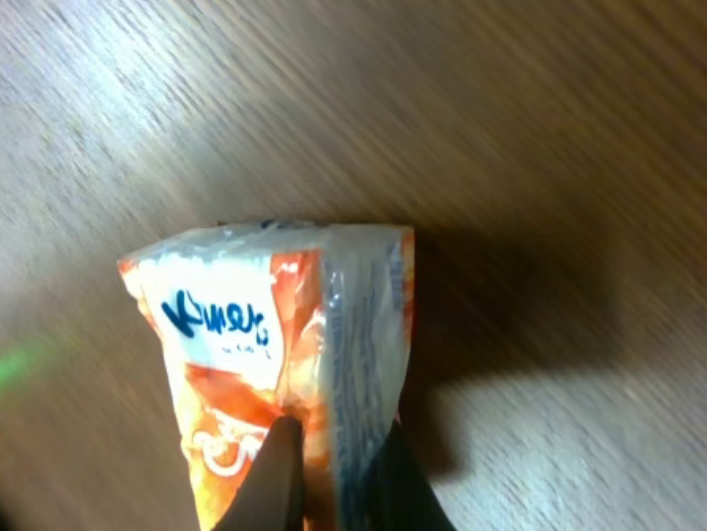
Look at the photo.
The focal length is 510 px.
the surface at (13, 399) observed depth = 0.180 metres
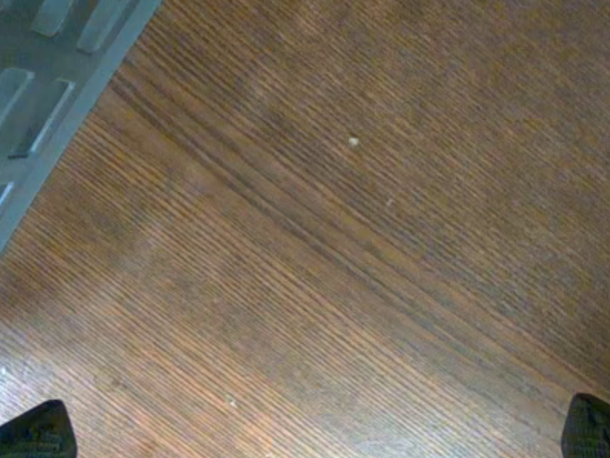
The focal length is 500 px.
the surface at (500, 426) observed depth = 0.197 metres
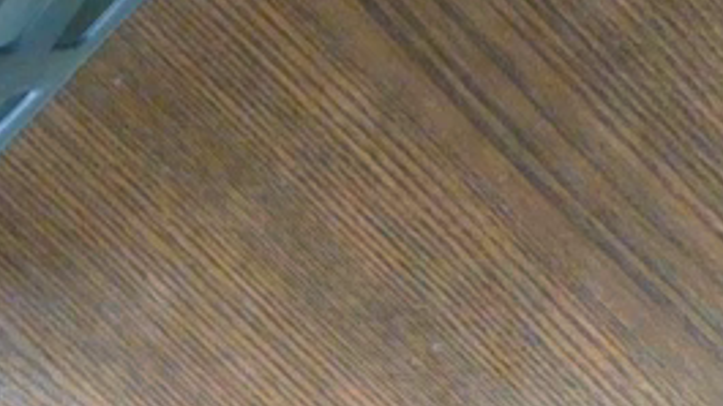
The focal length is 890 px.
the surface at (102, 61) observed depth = 0.201 metres
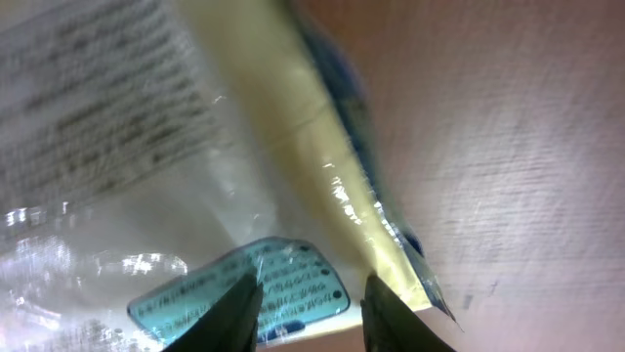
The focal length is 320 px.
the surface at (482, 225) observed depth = 0.110 metres
